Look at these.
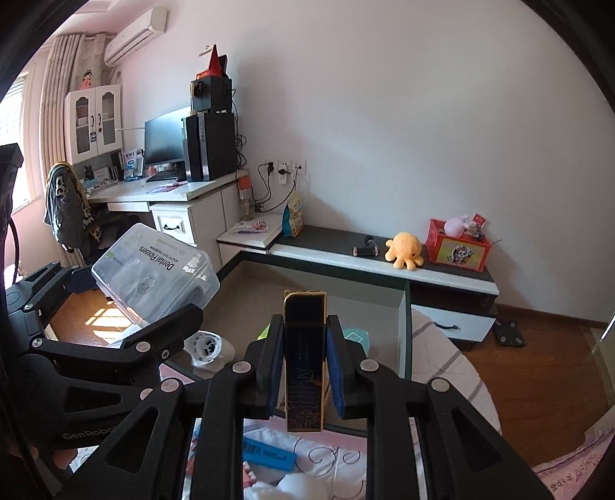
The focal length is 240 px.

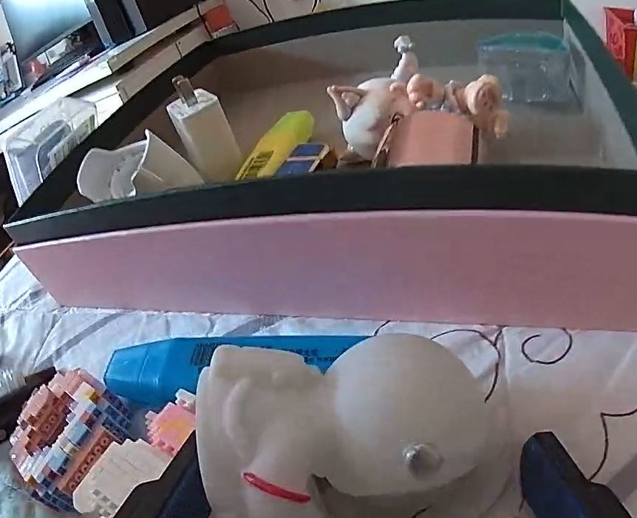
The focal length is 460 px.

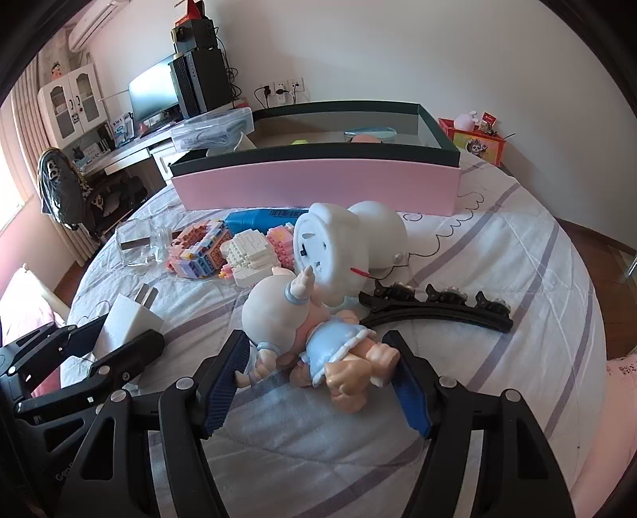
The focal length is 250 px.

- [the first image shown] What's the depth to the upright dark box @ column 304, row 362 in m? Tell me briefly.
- It's about 0.106 meters away.
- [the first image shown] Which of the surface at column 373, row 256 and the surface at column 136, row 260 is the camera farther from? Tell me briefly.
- The surface at column 373, row 256, I'd say.
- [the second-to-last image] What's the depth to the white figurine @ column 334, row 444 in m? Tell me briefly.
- 0.086 meters, roughly.
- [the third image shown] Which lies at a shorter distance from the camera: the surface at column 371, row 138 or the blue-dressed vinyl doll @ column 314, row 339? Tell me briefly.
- Going with the blue-dressed vinyl doll @ column 314, row 339.
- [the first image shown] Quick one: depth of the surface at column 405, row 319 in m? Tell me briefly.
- 0.274 meters, roughly.
